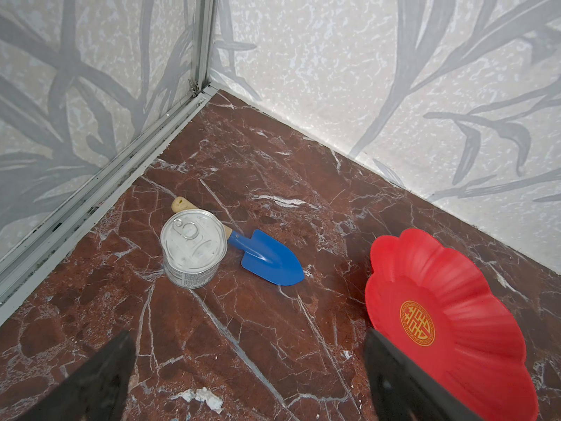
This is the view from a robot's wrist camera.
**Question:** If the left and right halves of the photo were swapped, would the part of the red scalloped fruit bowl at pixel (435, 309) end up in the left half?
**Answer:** Yes.

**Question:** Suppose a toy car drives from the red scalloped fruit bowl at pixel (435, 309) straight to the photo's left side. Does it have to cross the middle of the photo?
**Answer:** Yes.

